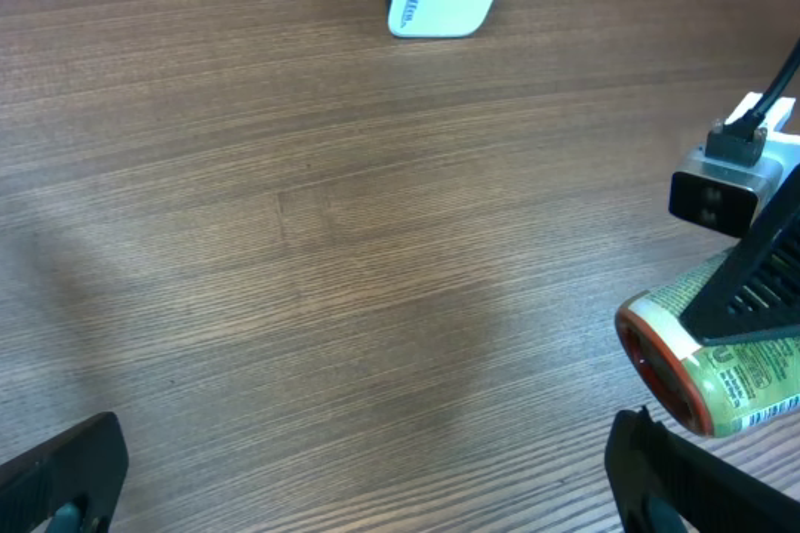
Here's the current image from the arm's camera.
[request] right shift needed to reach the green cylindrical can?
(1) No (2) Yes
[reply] 2
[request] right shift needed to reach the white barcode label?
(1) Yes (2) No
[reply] 1
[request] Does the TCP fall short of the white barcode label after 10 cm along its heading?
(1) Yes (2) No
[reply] 2
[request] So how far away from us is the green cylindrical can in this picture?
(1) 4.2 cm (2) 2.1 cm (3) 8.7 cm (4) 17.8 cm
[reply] 4
